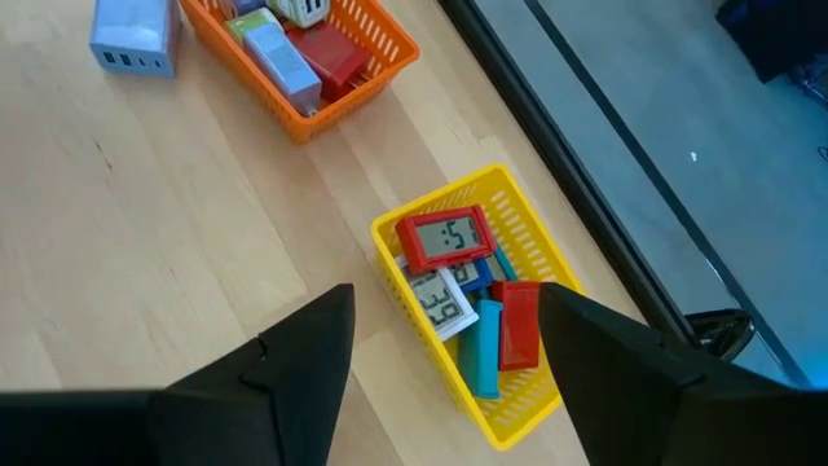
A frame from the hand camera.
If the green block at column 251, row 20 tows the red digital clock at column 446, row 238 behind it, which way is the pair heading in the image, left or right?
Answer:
left
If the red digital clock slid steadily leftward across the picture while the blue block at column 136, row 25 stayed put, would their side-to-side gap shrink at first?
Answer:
yes
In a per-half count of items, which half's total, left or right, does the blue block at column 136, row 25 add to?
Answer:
left
